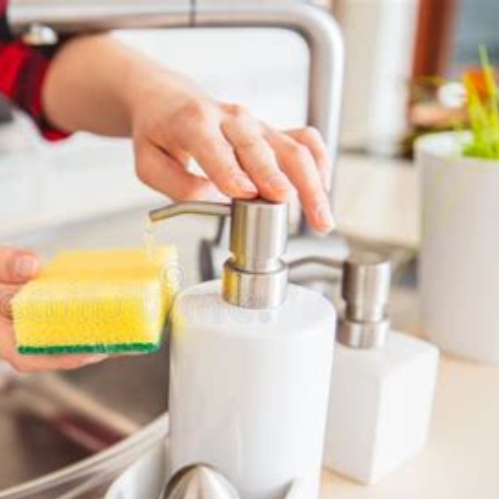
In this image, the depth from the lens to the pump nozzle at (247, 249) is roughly 24.5 inches.
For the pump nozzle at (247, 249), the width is 1.5 inches.
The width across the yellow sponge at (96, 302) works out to 2.1 inches.
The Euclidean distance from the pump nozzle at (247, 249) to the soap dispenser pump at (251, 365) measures 2.3 inches.
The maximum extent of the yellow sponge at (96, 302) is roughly 3.3 inches.
